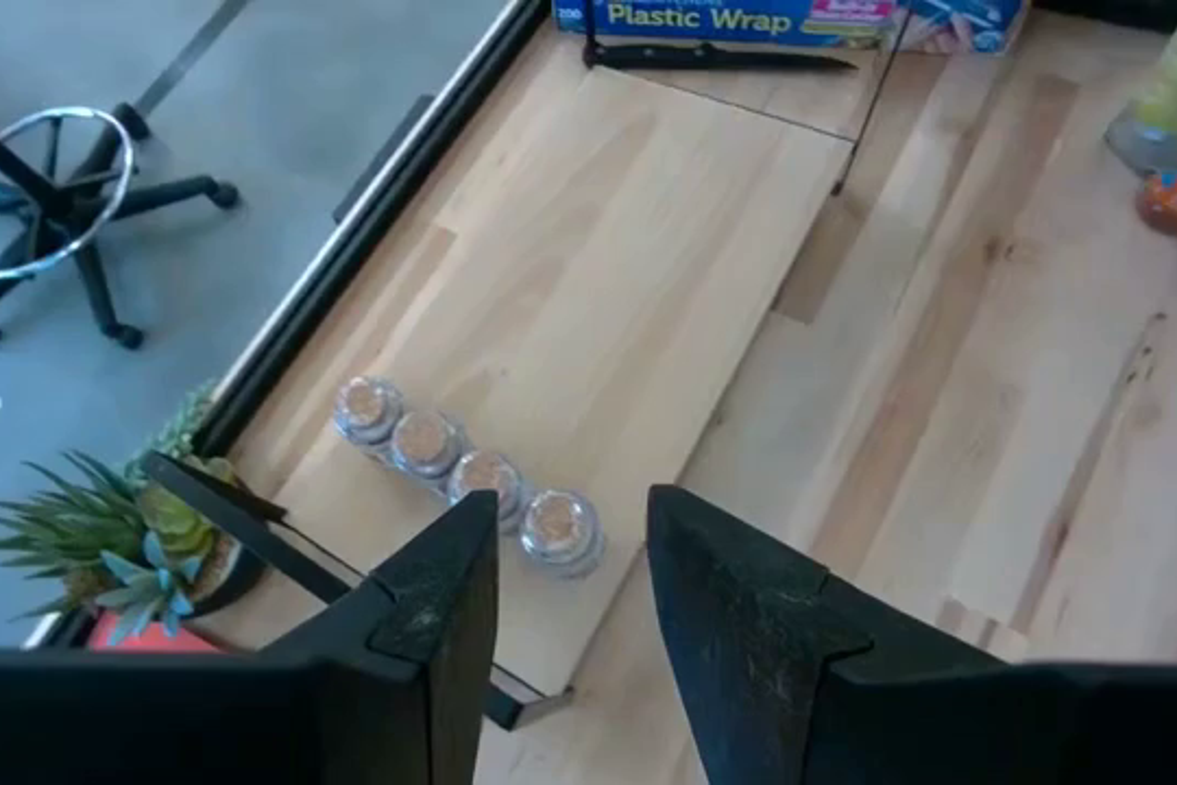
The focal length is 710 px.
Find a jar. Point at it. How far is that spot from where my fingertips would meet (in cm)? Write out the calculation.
Where the fingertips would meet: at (569, 521), depth ~ 11.0 cm
Jar: at (559, 535), depth ~ 34.6 cm
Forward = object depth - fingertip depth = 34.6 - 11.0 = 23.6 cm
Right of the fingertips ~ 1.7 cm
Down from the fingertips ~ 4.8 cm
Straight-line distance = sqrt(forward**2 + right**2 + down**2) = sqrt(23.6**2 + 1.7**2 + 4.8**2) = 24.1 cm
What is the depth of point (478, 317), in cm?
46.8
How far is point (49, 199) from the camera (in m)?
1.533
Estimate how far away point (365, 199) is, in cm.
56.9
